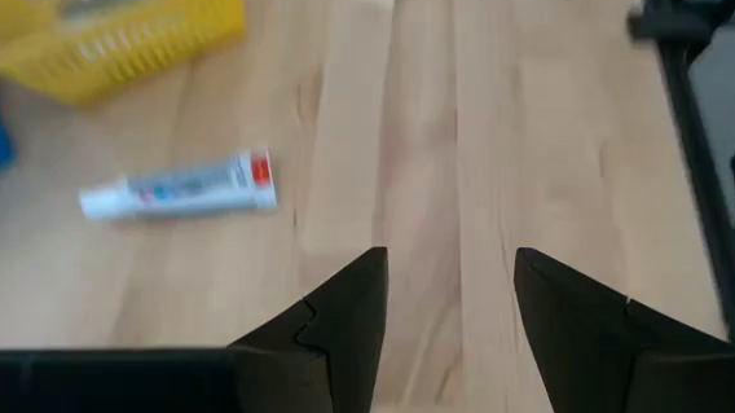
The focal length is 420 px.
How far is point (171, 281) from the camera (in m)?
0.231
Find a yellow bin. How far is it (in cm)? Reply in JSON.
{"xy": [104, 18], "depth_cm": 23.2}
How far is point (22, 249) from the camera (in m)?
0.235
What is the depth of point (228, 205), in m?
0.243
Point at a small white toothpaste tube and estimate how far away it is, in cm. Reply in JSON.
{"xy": [229, 185], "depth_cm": 24.0}
